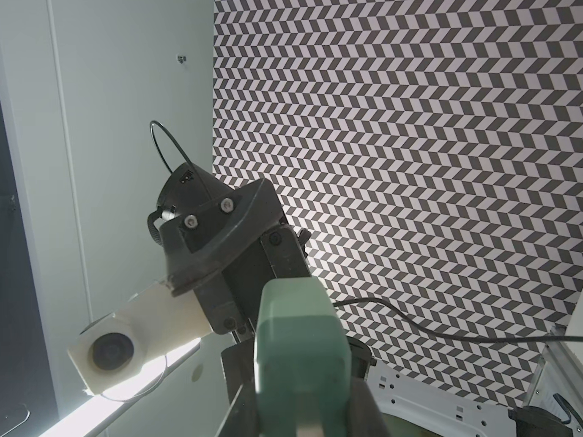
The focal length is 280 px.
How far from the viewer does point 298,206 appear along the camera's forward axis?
76.4cm

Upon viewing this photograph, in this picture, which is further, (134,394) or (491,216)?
(491,216)

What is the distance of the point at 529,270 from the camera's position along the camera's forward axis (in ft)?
1.90

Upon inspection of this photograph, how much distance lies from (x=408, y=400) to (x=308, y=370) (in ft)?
1.47

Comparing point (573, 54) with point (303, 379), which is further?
point (573, 54)

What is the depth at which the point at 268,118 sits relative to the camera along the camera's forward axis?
743 millimetres

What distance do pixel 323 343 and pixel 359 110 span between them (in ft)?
2.10

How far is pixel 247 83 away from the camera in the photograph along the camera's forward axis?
74.6 cm

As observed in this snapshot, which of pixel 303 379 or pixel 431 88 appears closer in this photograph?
pixel 303 379

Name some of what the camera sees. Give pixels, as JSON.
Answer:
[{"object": "black cable", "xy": [518, 339]}]

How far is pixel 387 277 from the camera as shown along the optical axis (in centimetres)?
70.5

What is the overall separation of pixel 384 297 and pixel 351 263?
0.370ft

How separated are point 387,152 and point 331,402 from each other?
2.065 feet

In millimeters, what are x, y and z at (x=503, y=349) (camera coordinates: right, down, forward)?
(463, 269, 624)

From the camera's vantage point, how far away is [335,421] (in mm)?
75

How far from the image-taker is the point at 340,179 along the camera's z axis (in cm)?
70.1

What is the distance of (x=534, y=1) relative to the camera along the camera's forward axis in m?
0.50

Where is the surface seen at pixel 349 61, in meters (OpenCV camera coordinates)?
(0.127, -0.320, 0.634)
